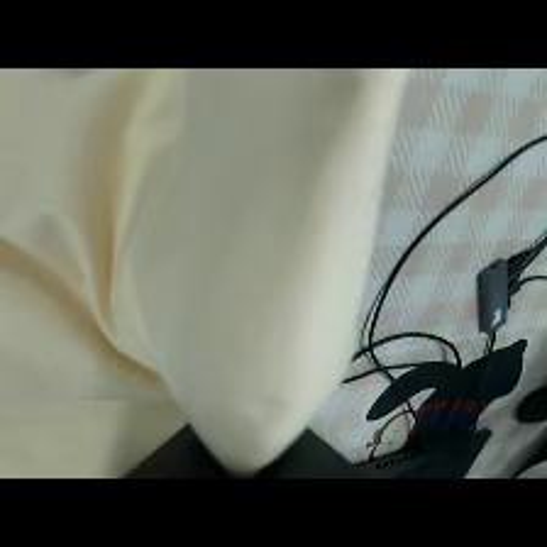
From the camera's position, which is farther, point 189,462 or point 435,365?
point 435,365

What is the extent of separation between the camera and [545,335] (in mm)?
708

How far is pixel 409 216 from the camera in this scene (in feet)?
1.537

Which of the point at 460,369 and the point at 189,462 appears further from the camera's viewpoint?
the point at 460,369

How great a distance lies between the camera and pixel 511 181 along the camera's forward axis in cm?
51.3

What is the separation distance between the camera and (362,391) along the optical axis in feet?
1.905

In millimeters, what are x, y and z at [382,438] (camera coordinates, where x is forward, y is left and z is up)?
(640, -165, -153)

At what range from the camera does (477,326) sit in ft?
2.009

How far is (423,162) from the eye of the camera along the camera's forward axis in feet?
1.461

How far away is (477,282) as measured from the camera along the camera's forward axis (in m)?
0.570

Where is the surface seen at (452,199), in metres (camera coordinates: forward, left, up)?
(0.485, -0.187, 0.092)

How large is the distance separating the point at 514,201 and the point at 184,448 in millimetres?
490

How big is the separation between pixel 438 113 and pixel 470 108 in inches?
1.35

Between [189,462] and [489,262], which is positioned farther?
[489,262]

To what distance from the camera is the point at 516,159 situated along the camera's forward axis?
501 mm

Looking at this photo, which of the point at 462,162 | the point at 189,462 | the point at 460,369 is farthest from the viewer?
the point at 460,369

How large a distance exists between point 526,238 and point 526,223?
0.065 feet

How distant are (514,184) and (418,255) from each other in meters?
0.115

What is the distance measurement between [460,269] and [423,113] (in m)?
0.182

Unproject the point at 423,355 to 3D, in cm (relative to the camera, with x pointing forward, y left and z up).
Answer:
(59.8, -19.9, -5.4)

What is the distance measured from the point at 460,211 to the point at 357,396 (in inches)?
8.26

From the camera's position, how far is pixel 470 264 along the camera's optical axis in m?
0.547

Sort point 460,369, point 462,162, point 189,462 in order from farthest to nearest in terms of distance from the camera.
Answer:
point 460,369 → point 462,162 → point 189,462
